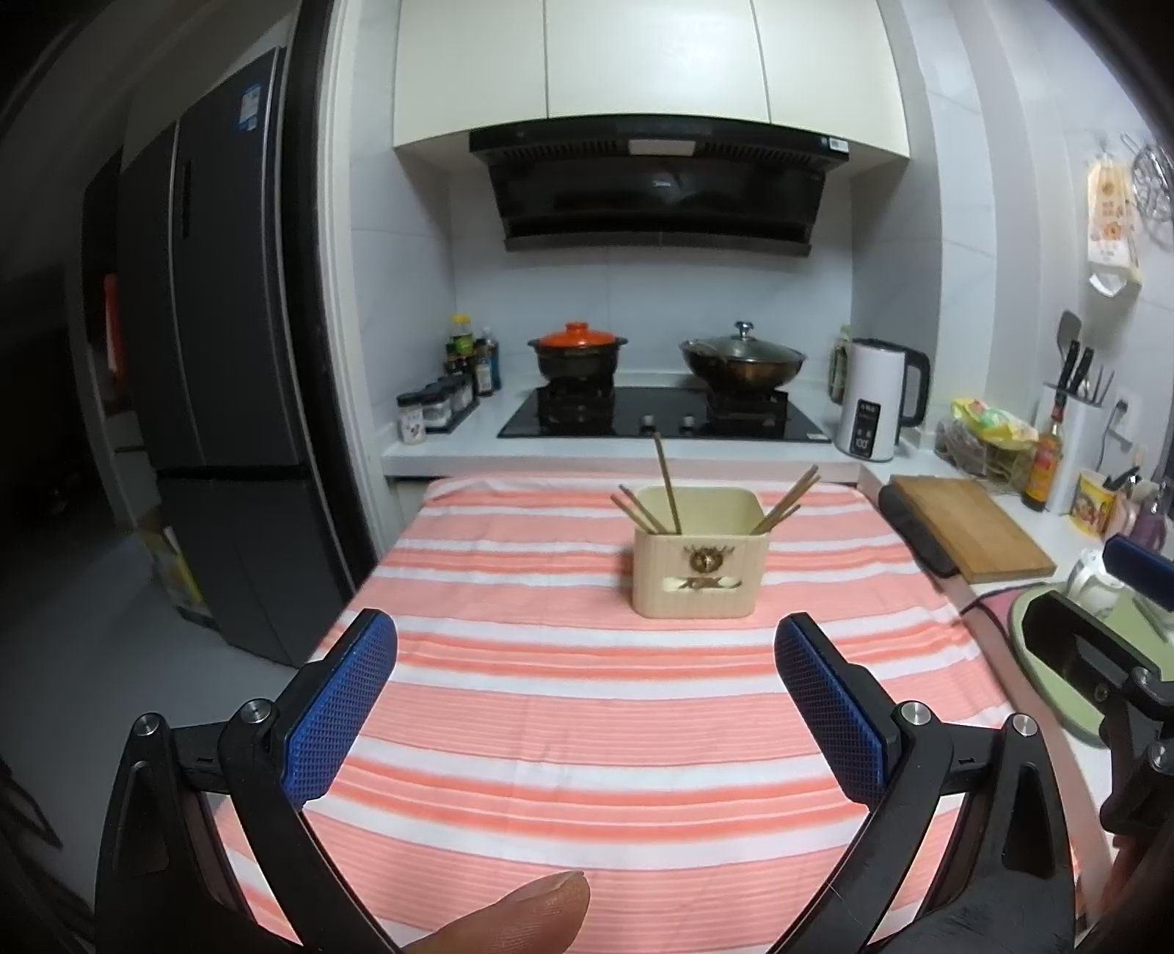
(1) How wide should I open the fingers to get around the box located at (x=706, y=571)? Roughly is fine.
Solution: Approximately 15 cm.
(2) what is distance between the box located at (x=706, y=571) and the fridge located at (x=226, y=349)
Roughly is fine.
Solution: Around 111 cm.
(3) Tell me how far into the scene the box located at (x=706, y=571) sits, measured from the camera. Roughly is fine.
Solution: It's about 50 cm away.
